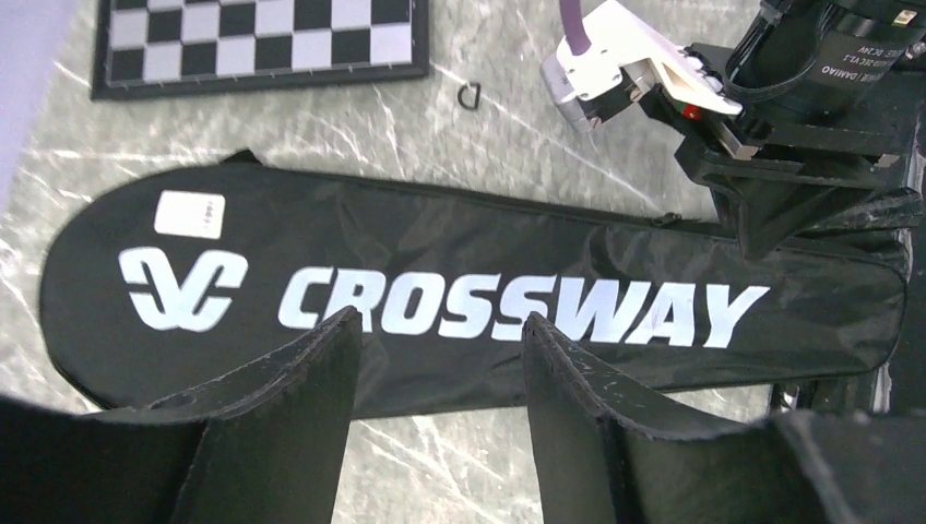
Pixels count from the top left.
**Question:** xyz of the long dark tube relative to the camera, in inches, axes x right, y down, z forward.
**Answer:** (2.1, -3.8, 7.9)

